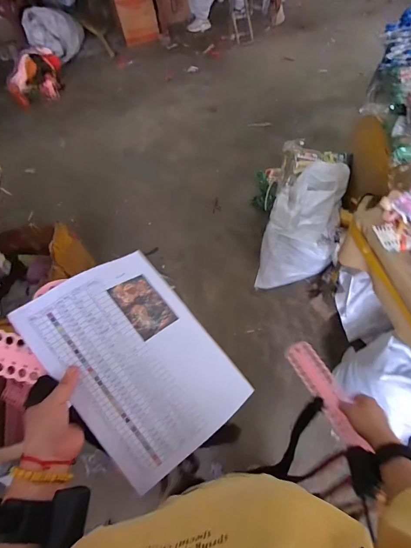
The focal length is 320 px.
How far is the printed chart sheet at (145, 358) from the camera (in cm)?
46.5
